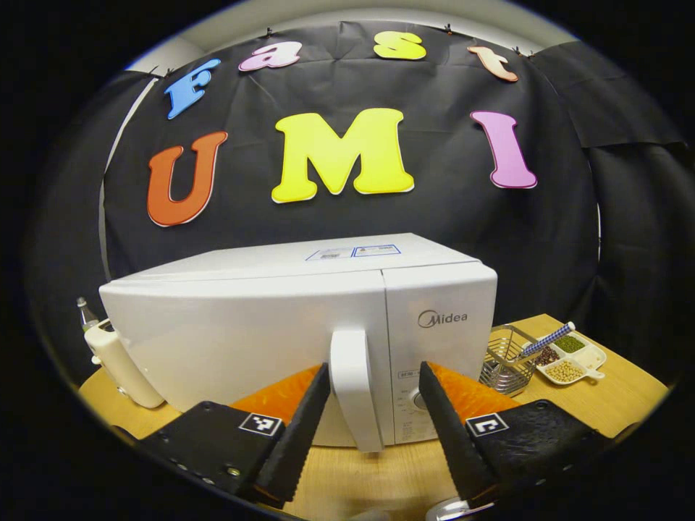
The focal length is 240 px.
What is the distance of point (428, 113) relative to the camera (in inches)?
18.72

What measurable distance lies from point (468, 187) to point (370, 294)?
1.672ft

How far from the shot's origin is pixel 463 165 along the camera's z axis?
47.8 centimetres

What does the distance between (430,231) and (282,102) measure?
564 mm

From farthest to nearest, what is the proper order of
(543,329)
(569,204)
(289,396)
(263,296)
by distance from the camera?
(569,204) → (543,329) → (263,296) → (289,396)

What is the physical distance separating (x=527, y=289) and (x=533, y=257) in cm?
10.4

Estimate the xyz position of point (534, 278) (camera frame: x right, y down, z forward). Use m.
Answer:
(0.513, 0.057, 0.485)

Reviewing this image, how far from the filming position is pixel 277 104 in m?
0.476

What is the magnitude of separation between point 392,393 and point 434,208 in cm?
47.3

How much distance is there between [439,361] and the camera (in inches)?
4.93

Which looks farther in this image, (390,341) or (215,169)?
(215,169)

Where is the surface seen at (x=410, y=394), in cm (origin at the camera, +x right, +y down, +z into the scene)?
(4.0, 10.6, 13.2)

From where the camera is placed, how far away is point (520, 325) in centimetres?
37.9

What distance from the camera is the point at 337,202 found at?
1.683ft

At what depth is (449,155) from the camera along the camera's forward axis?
482 millimetres

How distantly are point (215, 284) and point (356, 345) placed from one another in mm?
99

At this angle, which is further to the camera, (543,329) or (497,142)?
(497,142)

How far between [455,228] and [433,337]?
0.449 metres

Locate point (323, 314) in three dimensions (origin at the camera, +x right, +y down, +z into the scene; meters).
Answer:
(-0.013, 0.032, 0.120)

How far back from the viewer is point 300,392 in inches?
3.90

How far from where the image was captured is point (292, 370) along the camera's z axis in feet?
0.429

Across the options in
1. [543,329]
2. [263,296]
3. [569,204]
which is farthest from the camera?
[569,204]

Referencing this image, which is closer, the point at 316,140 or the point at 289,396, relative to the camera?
the point at 289,396
